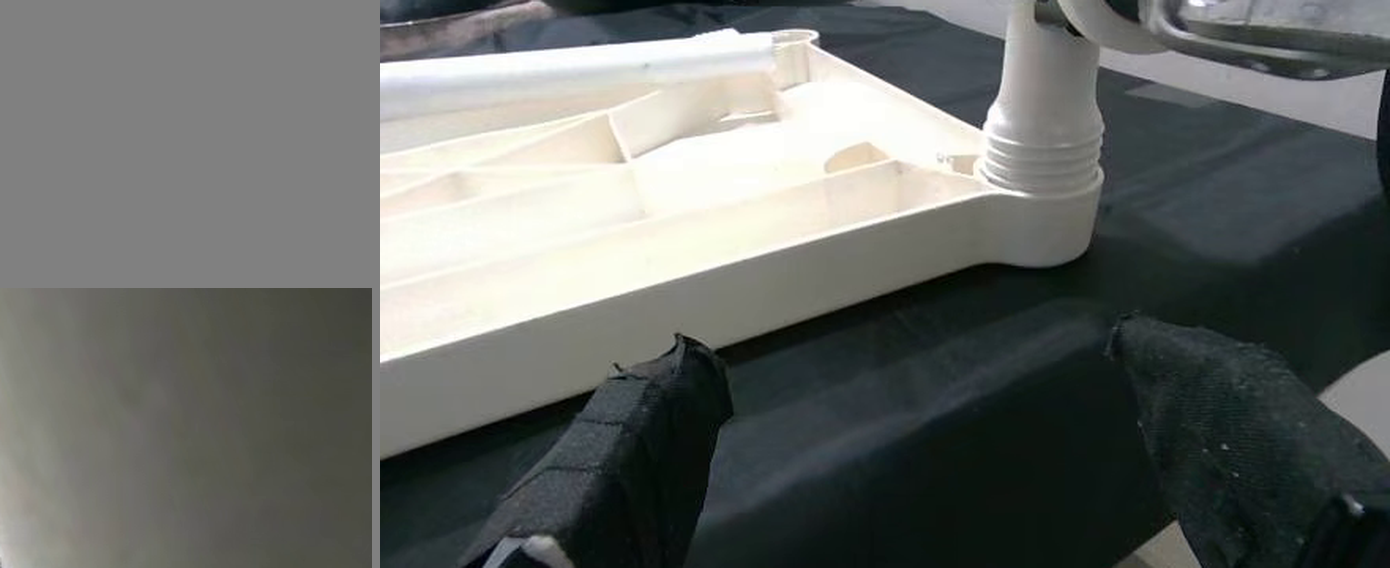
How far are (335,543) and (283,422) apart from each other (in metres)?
0.01

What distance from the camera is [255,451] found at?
45mm

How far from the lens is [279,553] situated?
0.05 meters

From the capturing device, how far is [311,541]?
0.163ft

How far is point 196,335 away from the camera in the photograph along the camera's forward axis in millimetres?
41

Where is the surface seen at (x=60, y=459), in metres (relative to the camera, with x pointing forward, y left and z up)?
(0.049, 0.011, -0.003)

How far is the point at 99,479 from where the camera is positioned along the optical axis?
4.9cm

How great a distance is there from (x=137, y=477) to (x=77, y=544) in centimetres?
1.1

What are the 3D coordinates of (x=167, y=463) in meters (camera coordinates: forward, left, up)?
(0.046, 0.002, -0.003)

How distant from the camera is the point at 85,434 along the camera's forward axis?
47 mm

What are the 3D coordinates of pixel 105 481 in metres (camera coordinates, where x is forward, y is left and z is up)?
(0.048, 0.007, -0.004)

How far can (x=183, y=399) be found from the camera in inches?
1.71

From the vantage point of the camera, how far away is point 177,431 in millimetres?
45

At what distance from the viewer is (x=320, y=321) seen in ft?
0.13
